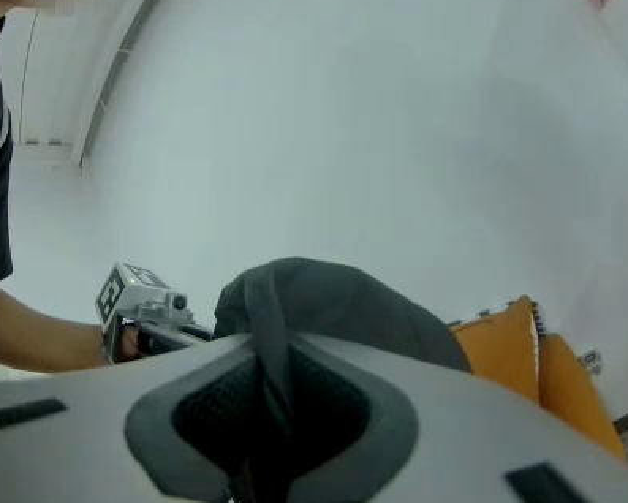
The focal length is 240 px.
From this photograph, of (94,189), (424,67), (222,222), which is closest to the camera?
(424,67)

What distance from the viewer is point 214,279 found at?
91.8 cm

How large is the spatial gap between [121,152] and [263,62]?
124.8 cm

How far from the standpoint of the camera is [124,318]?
0.675ft

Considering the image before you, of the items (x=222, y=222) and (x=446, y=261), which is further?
(x=222, y=222)

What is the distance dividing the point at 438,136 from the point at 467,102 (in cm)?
10.1

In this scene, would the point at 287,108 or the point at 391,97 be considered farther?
the point at 287,108

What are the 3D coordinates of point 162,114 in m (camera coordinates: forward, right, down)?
(0.889, -0.728, -0.658)

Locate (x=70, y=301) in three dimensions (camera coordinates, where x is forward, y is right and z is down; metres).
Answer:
(1.337, -1.916, 0.487)

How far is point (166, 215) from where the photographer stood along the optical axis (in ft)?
3.295

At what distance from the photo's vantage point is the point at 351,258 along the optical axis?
635mm

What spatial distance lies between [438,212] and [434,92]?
0.888 feet

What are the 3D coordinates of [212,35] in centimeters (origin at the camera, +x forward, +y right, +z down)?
(66.0, -37.8, -85.7)

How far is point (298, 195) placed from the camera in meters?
0.666

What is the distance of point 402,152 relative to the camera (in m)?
0.516

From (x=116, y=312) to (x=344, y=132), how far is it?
0.595 metres

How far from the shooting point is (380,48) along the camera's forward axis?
0.464 metres

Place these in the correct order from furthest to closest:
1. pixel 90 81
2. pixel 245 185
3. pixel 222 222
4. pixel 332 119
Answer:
1. pixel 90 81
2. pixel 222 222
3. pixel 245 185
4. pixel 332 119

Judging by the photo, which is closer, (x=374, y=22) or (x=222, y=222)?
(x=374, y=22)

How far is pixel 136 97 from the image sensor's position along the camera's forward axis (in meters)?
0.979

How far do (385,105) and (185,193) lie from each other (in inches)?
32.89

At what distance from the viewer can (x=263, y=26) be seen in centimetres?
57.0

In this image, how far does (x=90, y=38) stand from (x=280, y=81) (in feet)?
5.227
